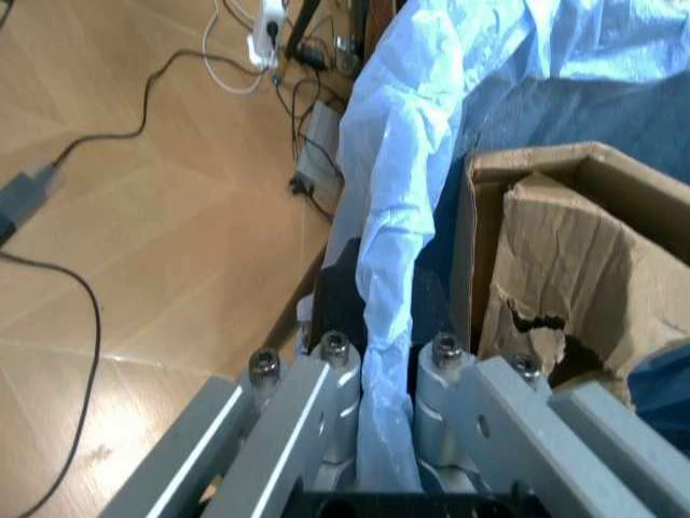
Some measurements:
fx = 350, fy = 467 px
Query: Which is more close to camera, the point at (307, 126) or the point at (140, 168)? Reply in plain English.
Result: Between the point at (307, 126) and the point at (140, 168), the lens is nearest to the point at (140, 168).
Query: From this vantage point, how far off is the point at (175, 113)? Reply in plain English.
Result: From where the picture was taken, the point at (175, 113) is about 97.7 cm away.
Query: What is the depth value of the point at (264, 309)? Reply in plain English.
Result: Seen from the camera, the point at (264, 309) lies at a depth of 90.7 cm.
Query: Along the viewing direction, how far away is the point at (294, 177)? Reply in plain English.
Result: The camera depth at the point at (294, 177) is 106.9 cm.
